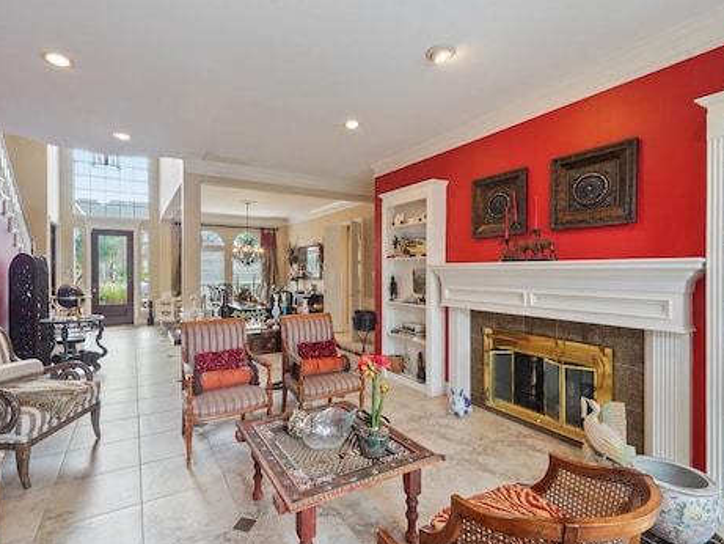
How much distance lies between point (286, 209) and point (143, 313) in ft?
13.8

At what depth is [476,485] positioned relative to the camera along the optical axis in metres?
2.37

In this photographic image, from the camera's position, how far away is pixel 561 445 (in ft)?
9.82

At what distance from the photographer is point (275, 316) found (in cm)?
565

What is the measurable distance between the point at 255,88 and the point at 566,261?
2.68m

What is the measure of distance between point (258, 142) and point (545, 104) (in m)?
2.74

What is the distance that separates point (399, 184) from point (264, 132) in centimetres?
180

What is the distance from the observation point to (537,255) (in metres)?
3.16

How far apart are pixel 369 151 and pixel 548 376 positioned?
3.01m

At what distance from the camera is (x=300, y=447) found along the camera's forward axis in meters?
1.96

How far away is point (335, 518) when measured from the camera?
2.01 m

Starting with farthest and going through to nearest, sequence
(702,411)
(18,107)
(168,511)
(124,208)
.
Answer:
(124,208), (18,107), (702,411), (168,511)

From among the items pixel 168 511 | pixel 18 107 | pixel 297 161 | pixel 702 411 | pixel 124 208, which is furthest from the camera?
pixel 124 208

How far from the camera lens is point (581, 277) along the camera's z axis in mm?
2776

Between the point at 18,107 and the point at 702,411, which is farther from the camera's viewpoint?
the point at 18,107

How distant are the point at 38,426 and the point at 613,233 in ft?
13.3

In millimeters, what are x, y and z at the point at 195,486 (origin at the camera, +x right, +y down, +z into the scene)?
(-1069, 1366, 2227)

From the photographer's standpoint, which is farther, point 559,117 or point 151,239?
point 151,239

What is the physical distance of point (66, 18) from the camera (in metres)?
1.97

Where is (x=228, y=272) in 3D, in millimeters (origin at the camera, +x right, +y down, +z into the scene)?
(-3790, 38, 10053)

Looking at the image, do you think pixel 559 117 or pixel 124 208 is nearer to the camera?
pixel 559 117

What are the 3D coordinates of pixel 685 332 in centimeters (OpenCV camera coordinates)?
(190, 37, 235)

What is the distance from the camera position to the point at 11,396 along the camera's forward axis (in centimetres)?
201
